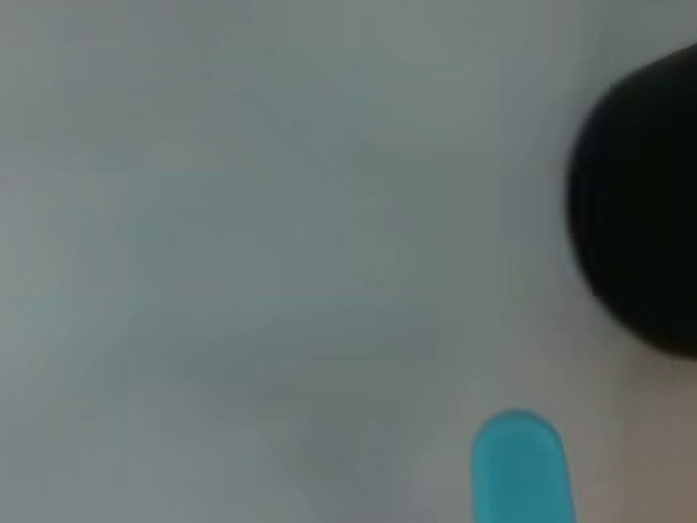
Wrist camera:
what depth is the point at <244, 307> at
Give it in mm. 267 mm
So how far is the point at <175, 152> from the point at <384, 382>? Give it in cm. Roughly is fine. 7 cm
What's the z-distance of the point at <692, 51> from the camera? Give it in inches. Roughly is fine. 11 in
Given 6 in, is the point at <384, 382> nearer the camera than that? no
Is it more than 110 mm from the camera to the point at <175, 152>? yes
